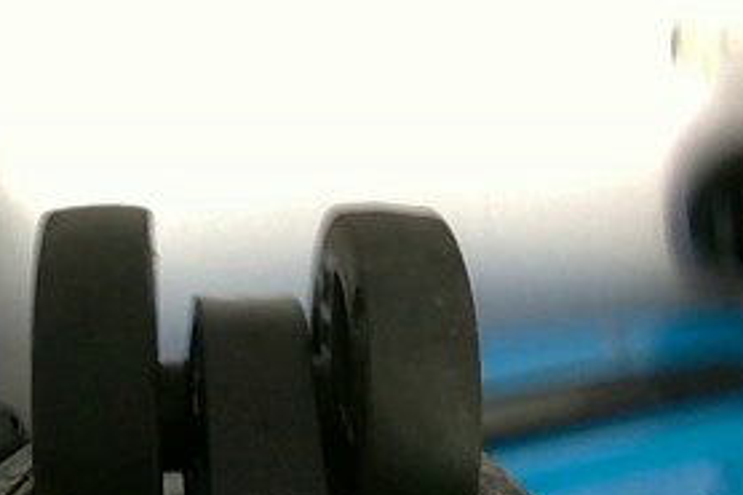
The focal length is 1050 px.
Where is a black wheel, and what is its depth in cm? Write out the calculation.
Location: (94, 298)
Edge pixels: (32, 423), (155, 418)
Span in the image = √((155 - 32)² + (423 - 418)²) = 123 px
Real span ≈ 1.3 cm
Depth = focal length × real span / span in the image = 1050 × 1.3 / 123 = 11.1 cm
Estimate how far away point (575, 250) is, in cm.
38.0
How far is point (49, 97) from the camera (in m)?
0.28
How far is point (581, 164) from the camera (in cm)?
37.1
